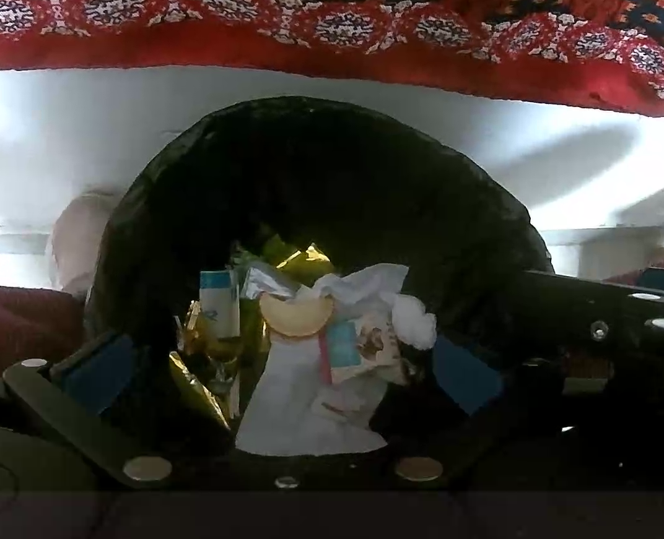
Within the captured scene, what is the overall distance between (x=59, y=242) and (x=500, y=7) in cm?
42.7

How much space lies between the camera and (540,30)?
0.689 feet

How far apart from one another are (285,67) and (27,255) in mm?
496

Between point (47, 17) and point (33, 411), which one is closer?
point (33, 411)

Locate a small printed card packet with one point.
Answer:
(361, 346)

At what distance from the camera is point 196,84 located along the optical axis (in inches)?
10.67

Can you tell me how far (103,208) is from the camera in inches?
16.15

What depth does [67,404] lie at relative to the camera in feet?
0.24

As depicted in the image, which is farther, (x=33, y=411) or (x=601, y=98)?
(x=601, y=98)

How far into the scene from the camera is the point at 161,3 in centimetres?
16.9

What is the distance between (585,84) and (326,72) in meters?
0.18

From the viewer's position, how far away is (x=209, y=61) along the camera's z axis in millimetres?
210

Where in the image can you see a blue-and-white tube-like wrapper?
(220,297)

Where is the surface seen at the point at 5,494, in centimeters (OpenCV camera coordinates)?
(-4.2, 3.2, 4.5)

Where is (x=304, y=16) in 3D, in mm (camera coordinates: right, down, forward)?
(-10, -112, 184)

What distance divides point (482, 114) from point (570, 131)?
0.356 ft

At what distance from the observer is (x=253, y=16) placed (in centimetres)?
18.3

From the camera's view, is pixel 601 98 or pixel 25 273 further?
pixel 25 273

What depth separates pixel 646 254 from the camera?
32.28 inches

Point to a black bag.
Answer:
(321,179)
